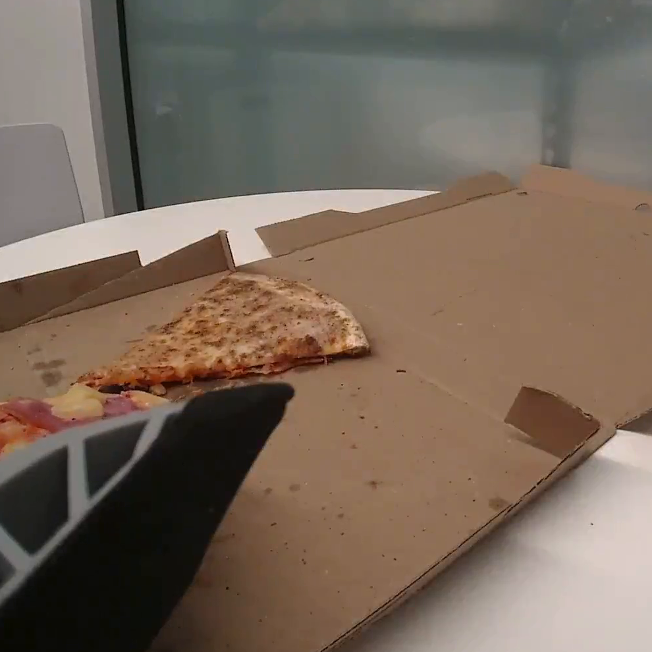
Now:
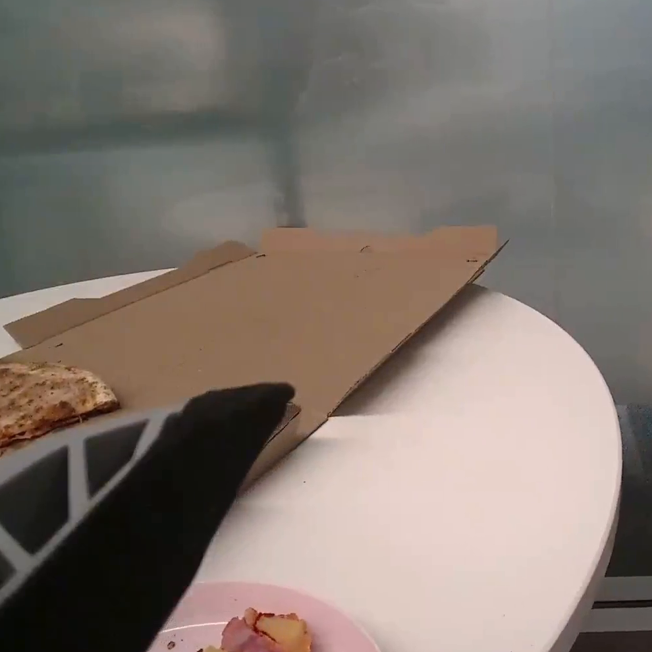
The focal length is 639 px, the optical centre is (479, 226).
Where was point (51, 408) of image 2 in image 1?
[295, 342]
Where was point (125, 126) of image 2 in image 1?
[398, 34]
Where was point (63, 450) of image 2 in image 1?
on the gripper
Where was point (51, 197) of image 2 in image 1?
[315, 99]
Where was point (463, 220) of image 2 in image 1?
out of view
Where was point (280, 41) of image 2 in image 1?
out of view
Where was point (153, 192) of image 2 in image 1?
[417, 108]
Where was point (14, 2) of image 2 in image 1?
out of view
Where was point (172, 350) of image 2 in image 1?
[427, 291]
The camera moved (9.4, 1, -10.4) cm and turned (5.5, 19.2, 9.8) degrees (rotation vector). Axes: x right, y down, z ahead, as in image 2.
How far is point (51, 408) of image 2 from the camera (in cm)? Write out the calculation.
In image 1: (295, 342)
Lens distortion: too large to triangulate
Estimated depth ≈ 48.8 cm
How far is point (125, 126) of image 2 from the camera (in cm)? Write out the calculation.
In image 1: (398, 34)
Lens distortion: too large to triangulate
Estimated depth ≈ 102.3 cm
